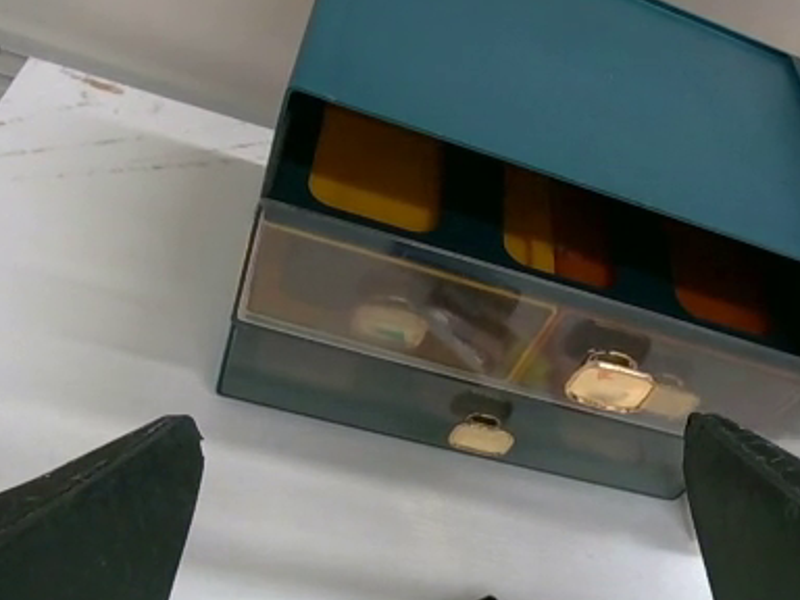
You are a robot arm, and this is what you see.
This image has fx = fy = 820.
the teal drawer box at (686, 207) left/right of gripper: Right
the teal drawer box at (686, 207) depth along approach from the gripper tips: 215mm
